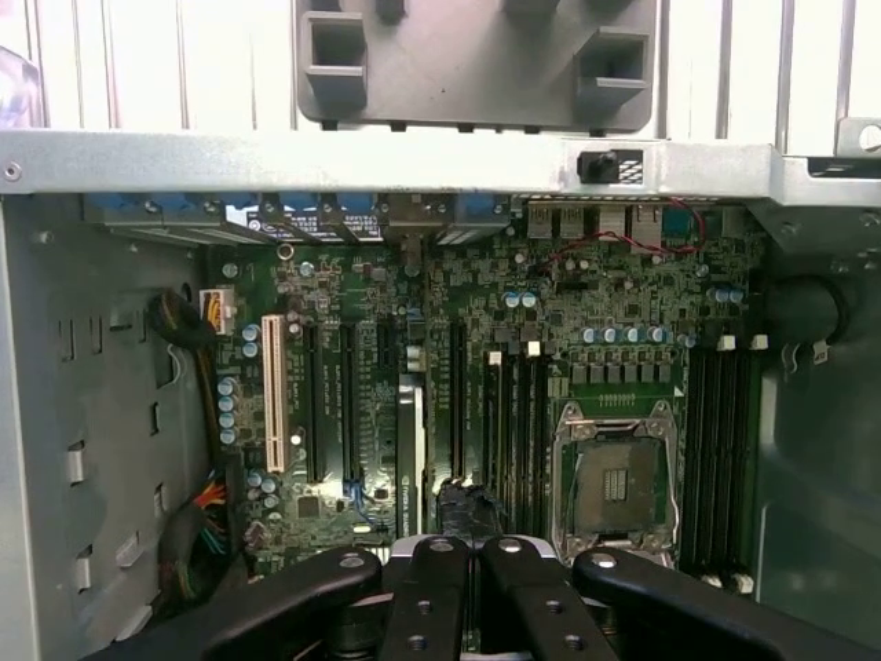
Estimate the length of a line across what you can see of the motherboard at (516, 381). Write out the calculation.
Actual size ~ 27.2 cm
Endpoints: (219, 394), (688, 375)
Apparent size = sqrt((688 - 219)**2 + (394 - 375)**2) = 469 px
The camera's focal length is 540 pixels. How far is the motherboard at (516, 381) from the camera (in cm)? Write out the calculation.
Distance from the camera = focal length * actual size / apparent size = 540 * 27.2 / 469 = 31.3 cm
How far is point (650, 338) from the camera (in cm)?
31.5
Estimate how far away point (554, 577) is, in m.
0.095
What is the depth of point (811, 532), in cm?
29.2
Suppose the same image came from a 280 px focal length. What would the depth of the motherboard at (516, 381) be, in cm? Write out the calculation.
Distance from the camera = focal length * actual size / apparent size = 280 * 27.2 / 469 = 16.2 cm
